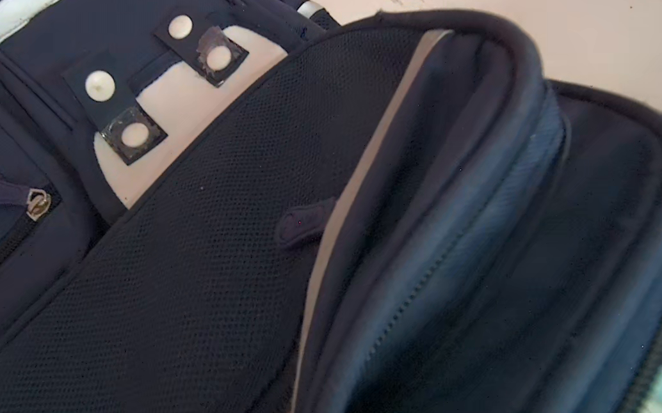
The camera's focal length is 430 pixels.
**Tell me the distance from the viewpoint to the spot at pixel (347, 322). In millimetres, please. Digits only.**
86

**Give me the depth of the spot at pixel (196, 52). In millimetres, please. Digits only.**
250

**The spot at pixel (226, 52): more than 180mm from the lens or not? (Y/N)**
Y

